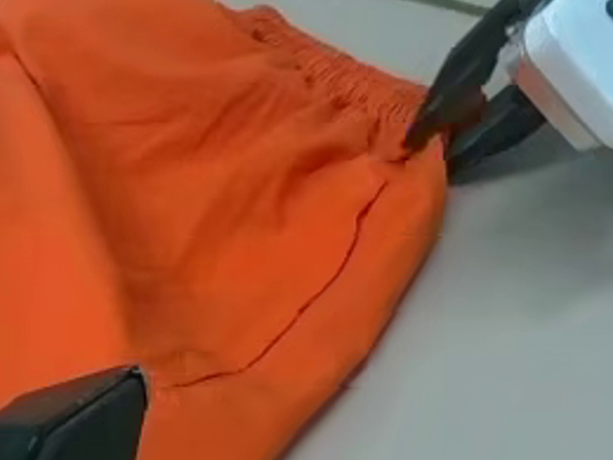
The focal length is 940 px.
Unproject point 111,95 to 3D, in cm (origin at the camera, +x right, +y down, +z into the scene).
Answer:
(-7.4, -5.0, 36.6)

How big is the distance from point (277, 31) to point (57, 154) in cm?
12.9

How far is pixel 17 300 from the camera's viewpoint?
0.926 ft

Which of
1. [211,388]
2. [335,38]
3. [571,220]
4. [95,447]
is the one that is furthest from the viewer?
[335,38]

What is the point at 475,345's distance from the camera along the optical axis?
0.937 feet

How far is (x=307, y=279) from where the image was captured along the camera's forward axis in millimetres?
310

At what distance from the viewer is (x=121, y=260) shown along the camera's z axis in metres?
0.31

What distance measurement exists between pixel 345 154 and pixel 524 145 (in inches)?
2.80

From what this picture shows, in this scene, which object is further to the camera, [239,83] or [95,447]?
[239,83]

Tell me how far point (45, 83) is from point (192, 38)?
0.190 ft

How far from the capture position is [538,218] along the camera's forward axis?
32.9 centimetres

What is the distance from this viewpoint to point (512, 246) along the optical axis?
0.32m

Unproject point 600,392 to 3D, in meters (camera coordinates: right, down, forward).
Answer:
(0.085, 0.047, 0.263)

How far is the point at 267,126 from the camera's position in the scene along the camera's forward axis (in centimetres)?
36.3

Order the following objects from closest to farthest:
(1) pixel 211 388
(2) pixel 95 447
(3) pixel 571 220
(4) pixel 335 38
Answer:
(2) pixel 95 447 → (1) pixel 211 388 → (3) pixel 571 220 → (4) pixel 335 38

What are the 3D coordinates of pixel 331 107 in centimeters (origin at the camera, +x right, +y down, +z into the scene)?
(0.9, -4.7, 37.0)

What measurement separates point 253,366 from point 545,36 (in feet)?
0.42

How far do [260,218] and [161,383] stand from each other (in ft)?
0.31

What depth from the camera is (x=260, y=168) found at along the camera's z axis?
34.9cm

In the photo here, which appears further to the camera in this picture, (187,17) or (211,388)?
(187,17)

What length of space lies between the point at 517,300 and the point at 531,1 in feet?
0.30

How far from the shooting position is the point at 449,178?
1.169 ft
